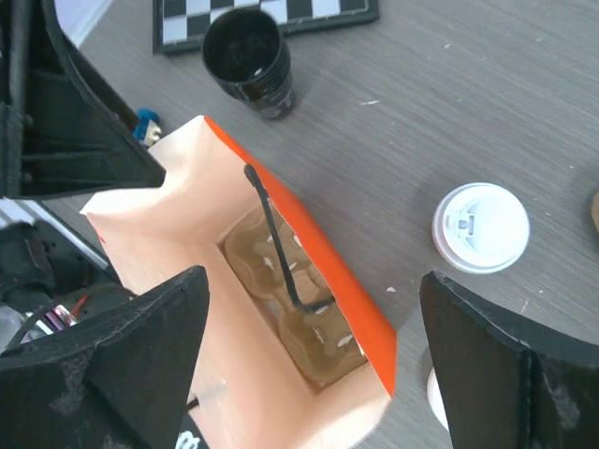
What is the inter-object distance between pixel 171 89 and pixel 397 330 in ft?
1.486

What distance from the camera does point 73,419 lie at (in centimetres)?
7.0

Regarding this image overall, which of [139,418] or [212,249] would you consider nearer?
[139,418]

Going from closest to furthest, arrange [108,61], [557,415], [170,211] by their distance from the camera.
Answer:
[557,415] → [170,211] → [108,61]

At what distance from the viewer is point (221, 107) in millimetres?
570

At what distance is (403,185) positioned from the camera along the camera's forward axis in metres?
0.502

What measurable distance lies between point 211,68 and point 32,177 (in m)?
0.283

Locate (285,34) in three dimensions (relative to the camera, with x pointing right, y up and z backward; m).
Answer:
(-0.018, 0.258, -0.551)

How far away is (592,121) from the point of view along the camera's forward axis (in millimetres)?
465

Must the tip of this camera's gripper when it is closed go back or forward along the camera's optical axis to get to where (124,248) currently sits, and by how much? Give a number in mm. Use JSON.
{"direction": "forward", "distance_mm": 150}

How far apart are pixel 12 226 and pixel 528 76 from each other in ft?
2.082

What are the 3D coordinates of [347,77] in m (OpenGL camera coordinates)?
(0.065, 0.196, -0.538)

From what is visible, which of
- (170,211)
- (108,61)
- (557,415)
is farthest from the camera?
(108,61)

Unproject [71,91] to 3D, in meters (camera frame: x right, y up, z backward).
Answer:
(-0.107, 0.063, -0.196)

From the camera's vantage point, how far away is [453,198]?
0.383 m

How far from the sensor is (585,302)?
439 millimetres

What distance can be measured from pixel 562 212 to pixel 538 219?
0.028 meters

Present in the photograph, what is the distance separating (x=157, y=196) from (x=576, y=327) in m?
0.459

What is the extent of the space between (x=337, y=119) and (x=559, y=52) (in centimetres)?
28.8

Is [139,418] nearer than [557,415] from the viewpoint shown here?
No

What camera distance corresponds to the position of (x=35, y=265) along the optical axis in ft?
1.500

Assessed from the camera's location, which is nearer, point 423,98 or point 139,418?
point 139,418

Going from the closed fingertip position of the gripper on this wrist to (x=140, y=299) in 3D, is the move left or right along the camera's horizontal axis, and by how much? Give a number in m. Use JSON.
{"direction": "left", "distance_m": 0.049}

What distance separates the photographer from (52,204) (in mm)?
605

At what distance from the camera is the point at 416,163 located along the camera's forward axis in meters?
0.503

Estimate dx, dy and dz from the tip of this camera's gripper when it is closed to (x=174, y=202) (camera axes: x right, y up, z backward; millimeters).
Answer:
(-103, 37, -175)

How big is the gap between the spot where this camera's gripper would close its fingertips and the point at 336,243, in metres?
0.362
